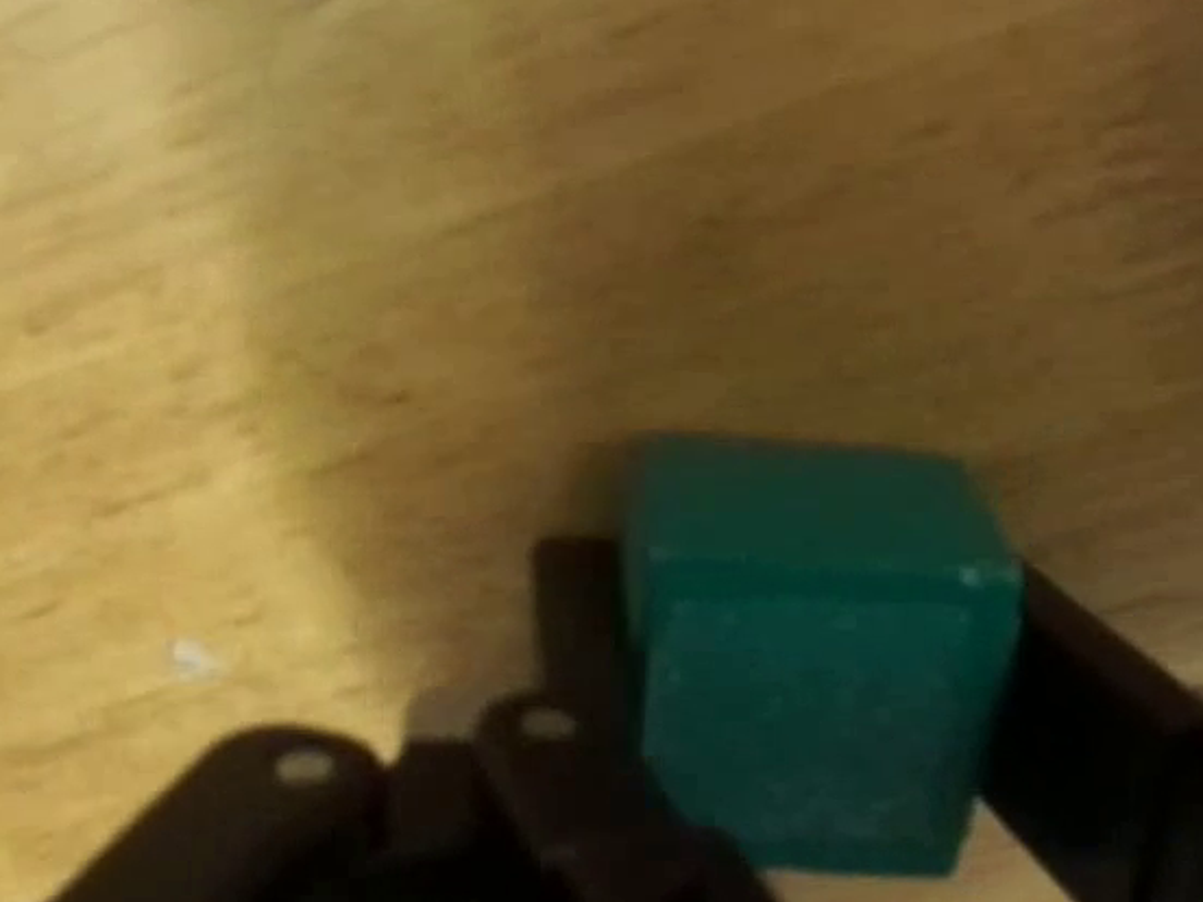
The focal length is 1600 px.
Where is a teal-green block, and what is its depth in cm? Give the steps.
Position in the image: (822, 728)
Endpoints: (796, 871), (829, 445)
Size in pixels = sqrt((829 - 796)**2 + (871 - 445)**2) = 427 px
Real size ~ 4.0 cm
Depth = focal length * real size / size in pixels = 1600 * 4.0 / 427 = 15.0 cm
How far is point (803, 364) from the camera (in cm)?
15.4
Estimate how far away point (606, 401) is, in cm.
15.7
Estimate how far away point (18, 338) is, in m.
0.16
